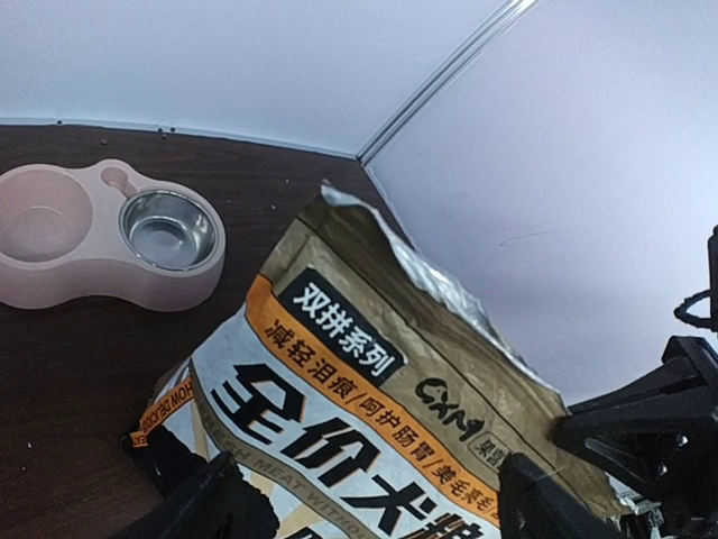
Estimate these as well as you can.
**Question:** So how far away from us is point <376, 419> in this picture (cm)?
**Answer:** Point <376, 419> sits about 16.2 cm away.

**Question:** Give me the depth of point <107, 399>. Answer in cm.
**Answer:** Close to 28.3 cm.

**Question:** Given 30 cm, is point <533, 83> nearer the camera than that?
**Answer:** no

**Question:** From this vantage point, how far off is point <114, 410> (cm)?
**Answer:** Around 28.3 cm.

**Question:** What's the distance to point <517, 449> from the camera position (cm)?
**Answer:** 15.6 cm from the camera.

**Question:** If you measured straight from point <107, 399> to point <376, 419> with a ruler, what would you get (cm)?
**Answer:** Approximately 28.0 cm.

